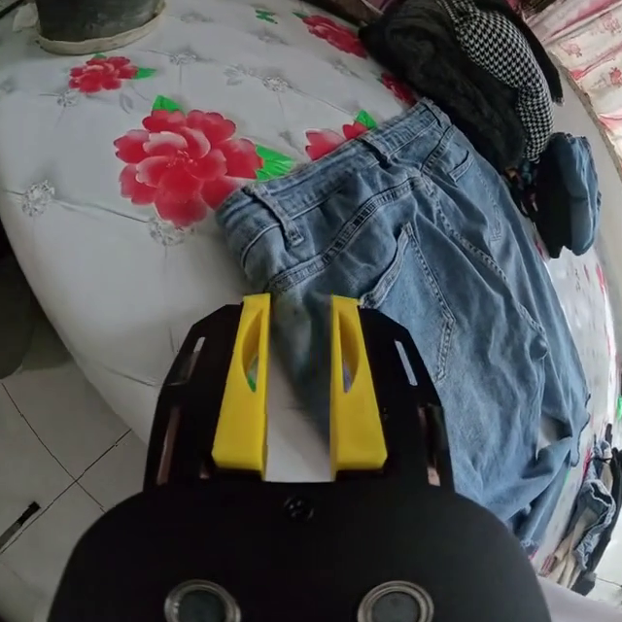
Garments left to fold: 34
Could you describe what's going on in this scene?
A black gripper with yellow fingers is reaching towards a pair of blue jeans laid on a white surface printed with red flowers. More clothes are piled nearby, including dark garments and a black-and-white patterned one. Part of a pale tiled floor shows at the lower left.
How far into the scene is the point at (128, 230), counting from the camera? Report lengths in centimeters. A rough figure will do.
18 centimeters.
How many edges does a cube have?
12 edges
What distance is pixel (155, 344) from the camera at? Report lengths in centimeters. A rough figure will do.
18 centimeters.
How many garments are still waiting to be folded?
34 garments
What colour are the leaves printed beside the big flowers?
Bright green
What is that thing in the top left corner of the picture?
It is the lower part of a dark grey, rounded container with a paler base.
